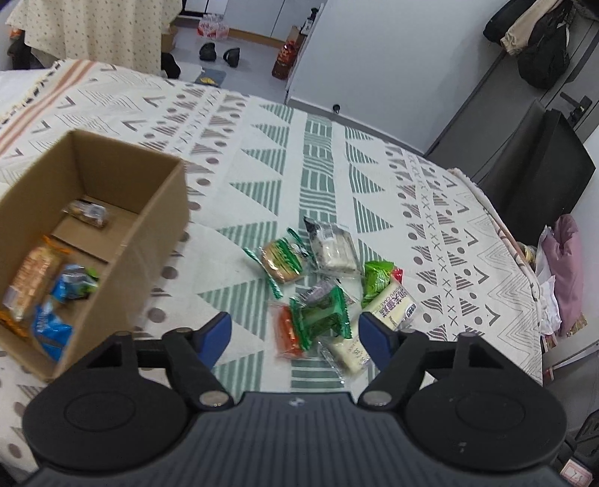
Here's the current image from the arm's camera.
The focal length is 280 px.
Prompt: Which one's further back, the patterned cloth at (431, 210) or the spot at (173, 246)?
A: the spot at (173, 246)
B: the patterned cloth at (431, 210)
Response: B

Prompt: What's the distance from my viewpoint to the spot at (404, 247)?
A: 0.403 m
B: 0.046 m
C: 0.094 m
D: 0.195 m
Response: A

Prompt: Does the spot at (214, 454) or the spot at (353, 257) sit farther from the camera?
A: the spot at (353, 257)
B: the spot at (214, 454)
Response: A

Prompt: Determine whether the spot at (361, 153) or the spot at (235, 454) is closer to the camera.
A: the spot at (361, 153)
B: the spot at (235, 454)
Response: B

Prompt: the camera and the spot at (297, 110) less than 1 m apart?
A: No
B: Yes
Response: B

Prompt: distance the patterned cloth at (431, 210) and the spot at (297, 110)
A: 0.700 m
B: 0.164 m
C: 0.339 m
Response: C

